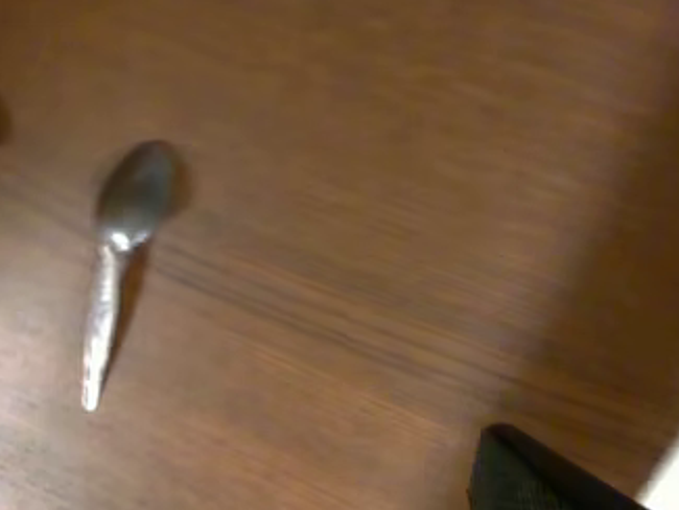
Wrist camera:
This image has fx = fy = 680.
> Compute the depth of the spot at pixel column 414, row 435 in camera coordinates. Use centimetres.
~27.7cm
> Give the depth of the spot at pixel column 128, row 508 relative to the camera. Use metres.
~0.319m
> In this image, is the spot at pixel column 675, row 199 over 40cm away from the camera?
nope
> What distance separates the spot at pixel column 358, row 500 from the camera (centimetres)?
~29.2cm
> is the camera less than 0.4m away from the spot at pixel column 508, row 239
yep
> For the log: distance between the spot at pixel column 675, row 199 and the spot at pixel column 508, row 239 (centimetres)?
~5.0cm
